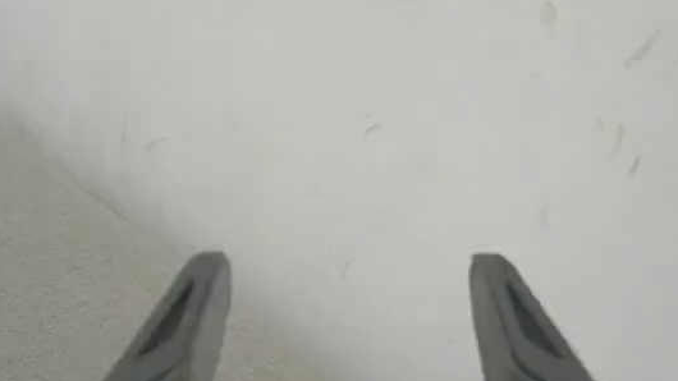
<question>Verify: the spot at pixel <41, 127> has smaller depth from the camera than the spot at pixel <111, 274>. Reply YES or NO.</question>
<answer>NO.</answer>
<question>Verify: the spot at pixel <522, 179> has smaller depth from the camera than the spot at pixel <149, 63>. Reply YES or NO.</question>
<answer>YES.</answer>
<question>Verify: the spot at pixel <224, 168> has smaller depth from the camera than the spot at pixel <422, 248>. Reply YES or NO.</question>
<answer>NO.</answer>
